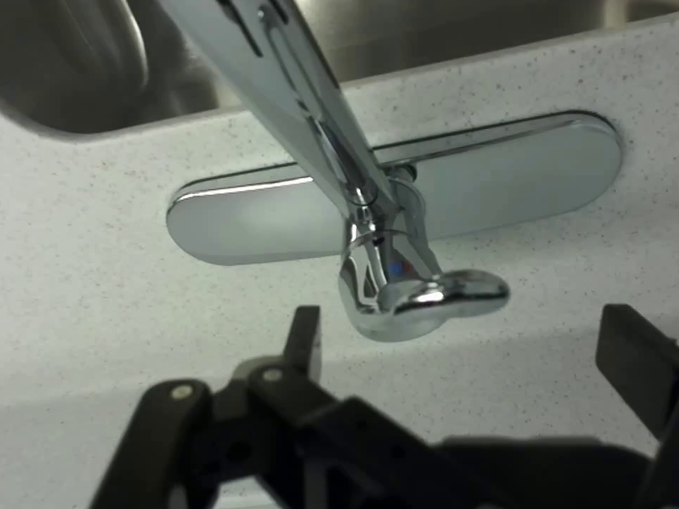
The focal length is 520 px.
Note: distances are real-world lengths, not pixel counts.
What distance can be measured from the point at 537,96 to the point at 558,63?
1.8 cm

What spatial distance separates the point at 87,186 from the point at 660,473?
0.305 metres

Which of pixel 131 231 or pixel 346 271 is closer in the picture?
pixel 346 271

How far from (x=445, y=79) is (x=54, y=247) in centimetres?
25.9

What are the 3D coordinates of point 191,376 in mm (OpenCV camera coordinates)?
(-118, 97, 417)

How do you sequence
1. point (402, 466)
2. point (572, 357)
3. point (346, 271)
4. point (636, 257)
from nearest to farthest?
point (402, 466), point (346, 271), point (636, 257), point (572, 357)

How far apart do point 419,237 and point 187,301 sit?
0.185 metres

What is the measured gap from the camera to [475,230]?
305 millimetres

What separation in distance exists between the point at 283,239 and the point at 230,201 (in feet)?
0.126

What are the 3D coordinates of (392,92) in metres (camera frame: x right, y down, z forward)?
(0.027, -0.081, 0.258)

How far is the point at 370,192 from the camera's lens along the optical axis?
0.228 m

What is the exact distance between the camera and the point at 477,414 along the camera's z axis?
0.336 meters

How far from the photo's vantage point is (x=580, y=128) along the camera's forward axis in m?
0.259

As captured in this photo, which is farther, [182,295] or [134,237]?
[182,295]

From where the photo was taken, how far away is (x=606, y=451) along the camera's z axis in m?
0.093

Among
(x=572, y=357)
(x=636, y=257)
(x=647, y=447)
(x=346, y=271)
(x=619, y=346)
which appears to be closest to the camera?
(x=619, y=346)

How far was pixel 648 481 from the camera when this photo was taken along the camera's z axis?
0.243 feet

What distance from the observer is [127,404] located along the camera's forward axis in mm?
412

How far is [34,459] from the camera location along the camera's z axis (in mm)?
393

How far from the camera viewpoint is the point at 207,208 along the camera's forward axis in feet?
0.983

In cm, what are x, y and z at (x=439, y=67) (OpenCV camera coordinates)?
(4.9, -9.1, 25.2)

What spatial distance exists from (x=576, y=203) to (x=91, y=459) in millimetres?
371

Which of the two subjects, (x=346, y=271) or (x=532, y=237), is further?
(x=532, y=237)
